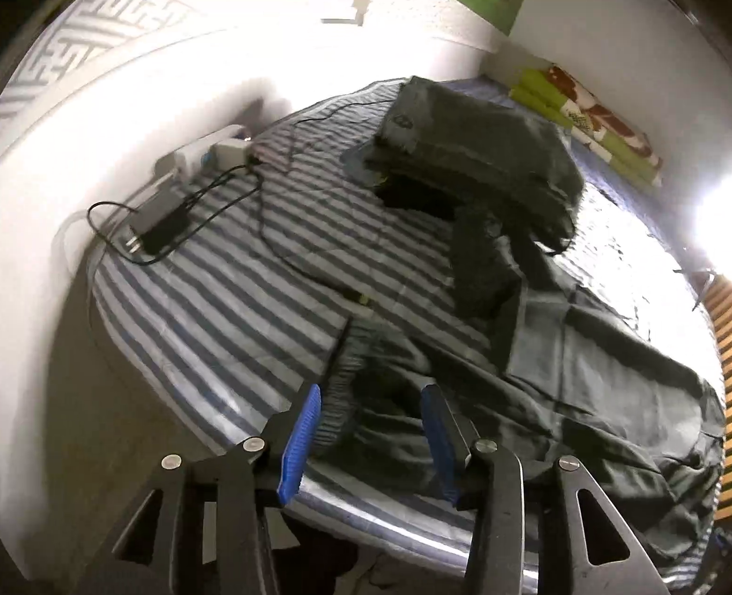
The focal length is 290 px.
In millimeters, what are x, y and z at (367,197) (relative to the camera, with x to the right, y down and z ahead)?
(1, -133, 367)

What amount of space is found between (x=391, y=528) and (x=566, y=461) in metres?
0.173

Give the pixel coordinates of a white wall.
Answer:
(134, 88)

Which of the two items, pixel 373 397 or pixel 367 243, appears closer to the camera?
pixel 373 397

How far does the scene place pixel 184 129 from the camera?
1.053 feet

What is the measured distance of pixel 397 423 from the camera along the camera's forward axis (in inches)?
8.35

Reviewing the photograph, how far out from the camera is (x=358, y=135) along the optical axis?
440 millimetres

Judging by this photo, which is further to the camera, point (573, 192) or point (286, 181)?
point (286, 181)

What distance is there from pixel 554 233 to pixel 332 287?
0.838 ft

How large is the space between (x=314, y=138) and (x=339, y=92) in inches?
9.47

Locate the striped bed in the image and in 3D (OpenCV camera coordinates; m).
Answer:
(219, 285), at (-0.148, -0.014, 0.264)

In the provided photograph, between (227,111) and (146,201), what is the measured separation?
0.204 meters

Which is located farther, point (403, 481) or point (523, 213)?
point (523, 213)

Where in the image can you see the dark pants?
(579,369)

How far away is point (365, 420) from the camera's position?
213 mm

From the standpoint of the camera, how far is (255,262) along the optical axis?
29.0cm

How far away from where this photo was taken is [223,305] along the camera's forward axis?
0.831 ft

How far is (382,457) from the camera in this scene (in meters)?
0.197

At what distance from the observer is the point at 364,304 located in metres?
0.283

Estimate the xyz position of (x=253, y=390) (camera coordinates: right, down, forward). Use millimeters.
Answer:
(-93, 76, 216)
